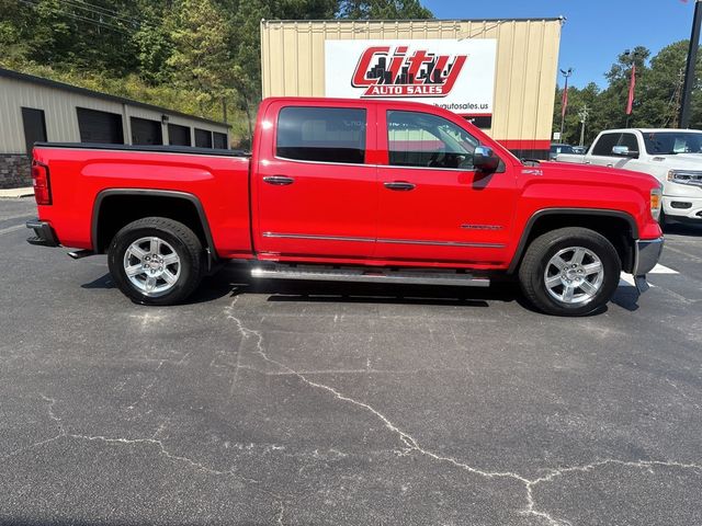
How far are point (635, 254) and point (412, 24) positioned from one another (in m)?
8.91

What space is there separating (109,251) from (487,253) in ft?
12.0

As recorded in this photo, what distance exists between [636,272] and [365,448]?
11.6ft

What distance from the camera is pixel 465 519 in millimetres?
2271

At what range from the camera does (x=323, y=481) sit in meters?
2.51

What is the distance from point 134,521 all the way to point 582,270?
426cm

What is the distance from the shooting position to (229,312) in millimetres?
4926

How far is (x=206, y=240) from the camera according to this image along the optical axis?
496 centimetres

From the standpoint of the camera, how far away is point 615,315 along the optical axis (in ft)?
16.8

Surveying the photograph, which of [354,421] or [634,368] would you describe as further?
[634,368]

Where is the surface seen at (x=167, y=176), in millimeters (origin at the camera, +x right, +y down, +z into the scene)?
(-1701, -797, 4727)

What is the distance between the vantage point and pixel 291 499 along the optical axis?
2.39 m

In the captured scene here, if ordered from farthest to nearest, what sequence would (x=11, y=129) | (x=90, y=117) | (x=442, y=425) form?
(x=90, y=117)
(x=11, y=129)
(x=442, y=425)

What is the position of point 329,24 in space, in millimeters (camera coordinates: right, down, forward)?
(-496, -5530, 11836)

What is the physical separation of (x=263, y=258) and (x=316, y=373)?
5.42 ft

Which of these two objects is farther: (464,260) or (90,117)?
(90,117)

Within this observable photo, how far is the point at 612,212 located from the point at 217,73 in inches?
1493

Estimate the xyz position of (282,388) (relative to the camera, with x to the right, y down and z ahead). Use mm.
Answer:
(-463, 848, 3447)

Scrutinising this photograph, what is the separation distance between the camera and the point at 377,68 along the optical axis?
12.1 m

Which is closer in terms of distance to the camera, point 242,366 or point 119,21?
point 242,366

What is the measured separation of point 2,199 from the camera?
14.4 metres

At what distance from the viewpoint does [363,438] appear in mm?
2877

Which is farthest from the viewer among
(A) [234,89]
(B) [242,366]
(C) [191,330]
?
(A) [234,89]
